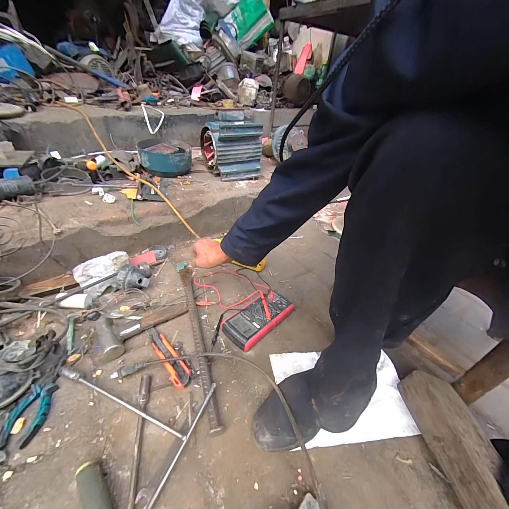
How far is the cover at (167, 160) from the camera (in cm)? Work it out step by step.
Edges: (138, 157), (191, 157)
Real size across the view ≈ 20.9 cm
Apparent size = 191 − 138 = 53 px
Focal length ≈ 240 px
Depth = focal length × real size / apparent size = 240 × 20.9 / 53 = 94.6 cm
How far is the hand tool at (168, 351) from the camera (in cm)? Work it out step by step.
Edges: (150, 328), (187, 385)
Real size across the view ≈ 14.5 cm
Apparent size = √((187 − 150)² + (385 − 328)²) = 68 px
Depth = focal length × real size / apparent size = 240 × 14.5 / 68 = 51.2 cm
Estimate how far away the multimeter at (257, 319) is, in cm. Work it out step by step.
Edges: (231, 341), (282, 296)
Real size across the view ≈ 17.1 cm
Apparent size = √((282 − 231)² + (341 − 296)²) = 68 px
Depth = focal length × real size / apparent size = 240 × 17.1 / 68 = 60.4 cm
